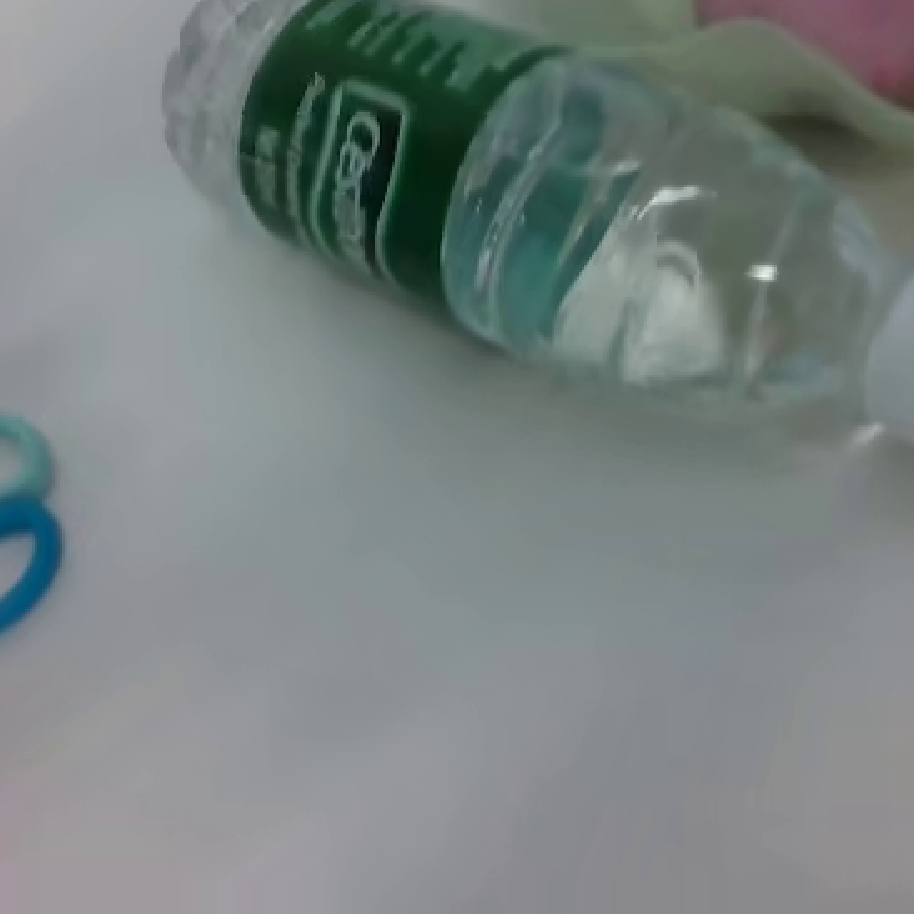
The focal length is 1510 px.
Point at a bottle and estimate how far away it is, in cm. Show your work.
Position in the image: (628, 233)
Edge pixels: (538, 362), (649, 81)
Size in pixels = sqrt((649 - 538)^2 + (362 - 81)^2) = 302 px
True size: about 5.5 cm
Depth = focal length * true size / size in pixels = 1510 * 5.5 / 302 = 27.5 cm
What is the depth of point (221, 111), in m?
0.30
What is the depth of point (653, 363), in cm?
26.6
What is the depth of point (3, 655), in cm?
28.6
